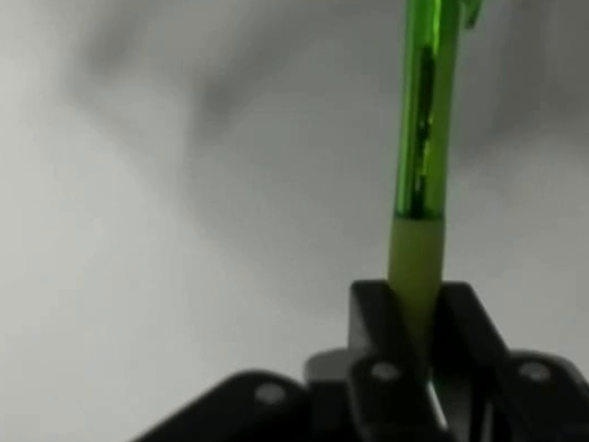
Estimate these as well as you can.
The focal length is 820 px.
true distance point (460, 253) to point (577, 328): 53 mm.
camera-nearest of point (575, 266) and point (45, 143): Point (45, 143).
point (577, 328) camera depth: 273 mm.
